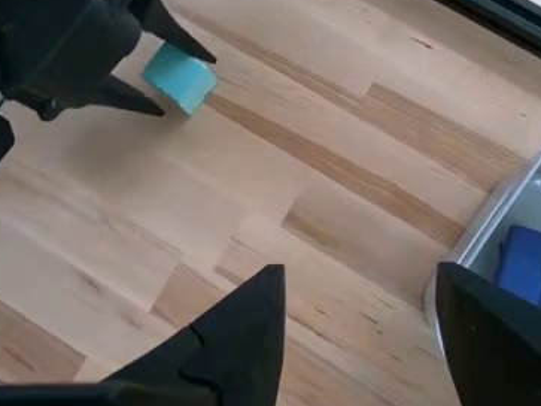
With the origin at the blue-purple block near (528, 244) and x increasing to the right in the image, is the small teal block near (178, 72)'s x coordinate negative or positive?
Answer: negative
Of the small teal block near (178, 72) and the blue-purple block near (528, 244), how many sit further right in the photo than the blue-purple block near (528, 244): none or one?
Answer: none
